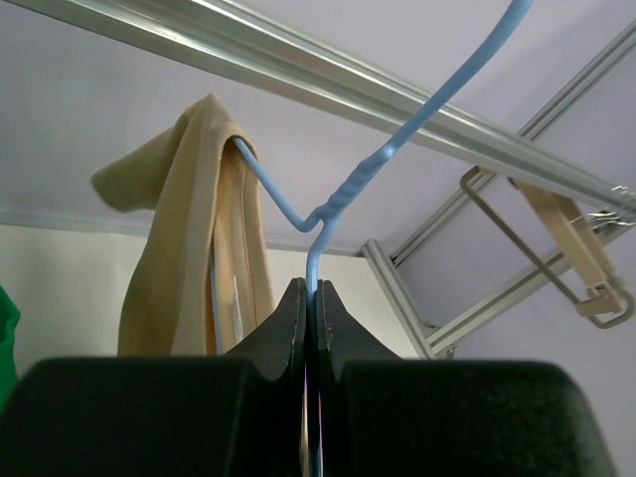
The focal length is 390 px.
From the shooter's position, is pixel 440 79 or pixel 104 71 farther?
pixel 440 79

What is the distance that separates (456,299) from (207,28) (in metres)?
0.907

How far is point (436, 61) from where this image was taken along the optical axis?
640 mm

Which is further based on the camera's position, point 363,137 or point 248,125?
point 363,137

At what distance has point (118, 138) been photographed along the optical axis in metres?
0.567

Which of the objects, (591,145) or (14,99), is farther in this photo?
(591,145)

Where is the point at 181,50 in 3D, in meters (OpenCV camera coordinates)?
(-0.064, -0.089, 0.178)

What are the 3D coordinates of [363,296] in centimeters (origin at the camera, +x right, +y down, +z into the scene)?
(10.4, 12.9, 92.0)

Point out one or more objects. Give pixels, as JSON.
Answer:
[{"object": "blue hanger", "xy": [350, 183]}]

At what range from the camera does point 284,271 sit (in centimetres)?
83.7

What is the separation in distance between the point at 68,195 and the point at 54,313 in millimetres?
194

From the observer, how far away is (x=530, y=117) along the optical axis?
83.7cm

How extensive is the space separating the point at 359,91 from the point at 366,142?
509mm

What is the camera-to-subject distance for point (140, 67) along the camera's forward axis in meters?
0.497

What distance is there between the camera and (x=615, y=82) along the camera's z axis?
732 mm

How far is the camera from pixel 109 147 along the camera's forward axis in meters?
0.574

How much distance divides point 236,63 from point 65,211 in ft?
1.912

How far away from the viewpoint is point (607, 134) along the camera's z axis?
735 millimetres
